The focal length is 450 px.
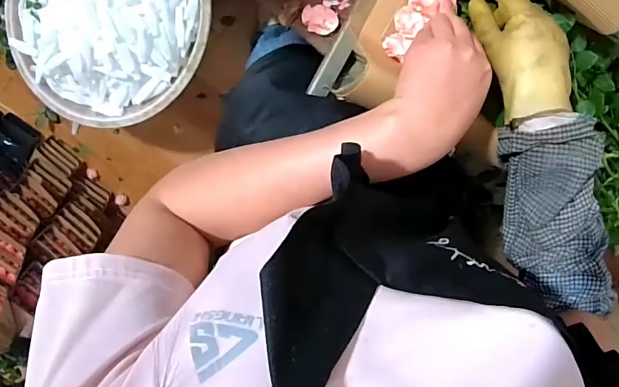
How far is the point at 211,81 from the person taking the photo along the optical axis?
4.765 feet

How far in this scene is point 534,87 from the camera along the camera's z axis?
328mm

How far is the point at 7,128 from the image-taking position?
138.8cm

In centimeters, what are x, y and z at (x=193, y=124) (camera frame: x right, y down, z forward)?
(-41.3, -23.0, 152.6)

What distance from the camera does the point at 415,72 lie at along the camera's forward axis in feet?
1.065

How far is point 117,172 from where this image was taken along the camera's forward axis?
156.7 cm

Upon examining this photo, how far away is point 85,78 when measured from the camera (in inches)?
38.92

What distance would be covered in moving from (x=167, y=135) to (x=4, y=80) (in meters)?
0.728

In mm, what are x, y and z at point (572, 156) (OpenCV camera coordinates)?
(220, -26, 328)

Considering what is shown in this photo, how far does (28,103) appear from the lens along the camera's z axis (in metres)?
1.370

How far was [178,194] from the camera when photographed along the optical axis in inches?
14.01

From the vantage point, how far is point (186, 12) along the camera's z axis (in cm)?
92.6

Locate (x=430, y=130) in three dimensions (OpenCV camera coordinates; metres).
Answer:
(0.088, -0.045, 0.313)

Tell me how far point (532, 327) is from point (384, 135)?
0.170 m
